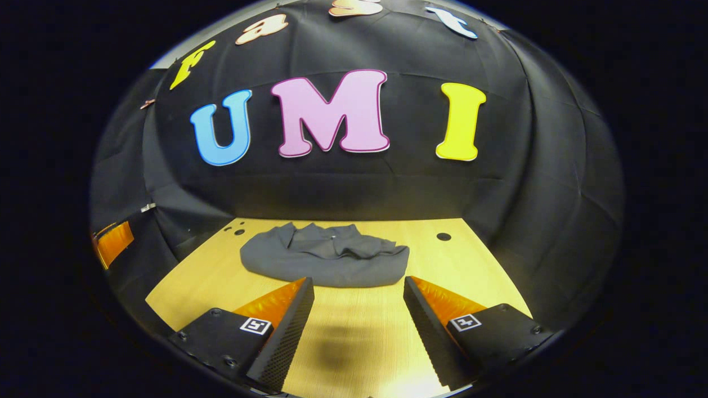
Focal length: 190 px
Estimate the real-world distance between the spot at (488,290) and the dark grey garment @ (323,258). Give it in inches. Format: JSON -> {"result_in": 19.2}
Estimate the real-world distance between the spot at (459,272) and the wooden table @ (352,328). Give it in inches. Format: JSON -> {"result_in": 13.2}
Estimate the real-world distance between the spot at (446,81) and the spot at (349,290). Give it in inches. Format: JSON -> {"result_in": 28.5}
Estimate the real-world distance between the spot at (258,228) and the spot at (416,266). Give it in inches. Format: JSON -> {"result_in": 26.5}
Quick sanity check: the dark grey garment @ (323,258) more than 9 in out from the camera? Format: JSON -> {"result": true}
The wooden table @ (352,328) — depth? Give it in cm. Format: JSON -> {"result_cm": 27.9}
